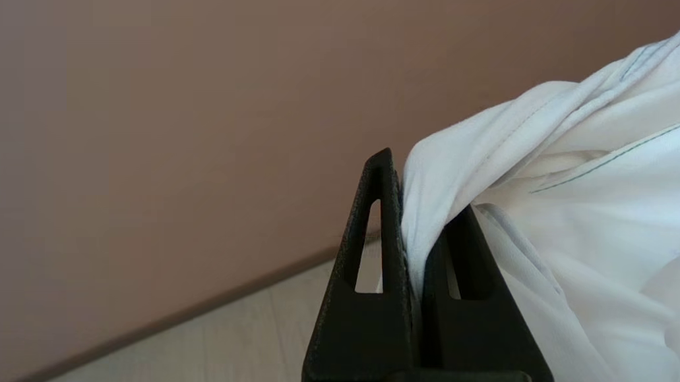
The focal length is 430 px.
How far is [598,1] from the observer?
3.069 ft

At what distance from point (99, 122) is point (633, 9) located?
1.20 metres

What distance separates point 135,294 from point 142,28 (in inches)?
27.25

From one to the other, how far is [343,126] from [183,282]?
587mm

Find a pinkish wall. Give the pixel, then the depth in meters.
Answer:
(170,74), 0.790 meters

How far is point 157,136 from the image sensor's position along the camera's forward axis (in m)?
0.86

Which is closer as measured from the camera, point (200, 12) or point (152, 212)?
point (200, 12)

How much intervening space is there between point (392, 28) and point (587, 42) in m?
0.52

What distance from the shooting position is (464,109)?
101.8 centimetres

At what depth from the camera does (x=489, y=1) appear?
881 millimetres

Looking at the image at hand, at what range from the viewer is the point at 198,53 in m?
0.77

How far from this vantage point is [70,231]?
944 mm

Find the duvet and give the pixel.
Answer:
(632, 193)

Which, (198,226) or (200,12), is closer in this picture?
(200,12)

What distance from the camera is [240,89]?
33.24 inches

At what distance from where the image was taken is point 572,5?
92.8 cm

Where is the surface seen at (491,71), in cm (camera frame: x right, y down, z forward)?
(35.8, -28.1, 97.6)

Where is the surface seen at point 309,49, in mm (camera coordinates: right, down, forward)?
(-57, -274, 825)
